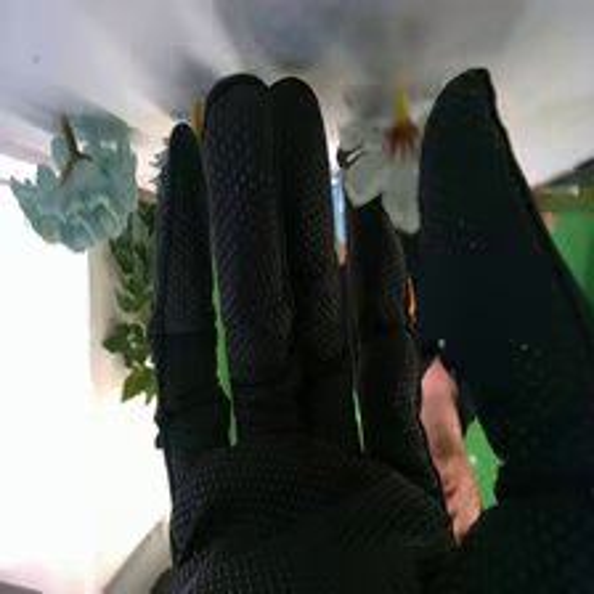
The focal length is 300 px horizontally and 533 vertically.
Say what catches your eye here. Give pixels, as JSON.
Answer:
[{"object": "white flower", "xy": [396, 157]}, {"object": "pale blue flower", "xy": [83, 186]}]

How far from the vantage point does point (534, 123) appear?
12.5cm

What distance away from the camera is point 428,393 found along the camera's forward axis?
0.726 meters

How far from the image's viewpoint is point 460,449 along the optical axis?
2.274 ft

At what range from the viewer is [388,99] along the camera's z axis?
10.6cm

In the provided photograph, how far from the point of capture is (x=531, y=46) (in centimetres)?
8.4
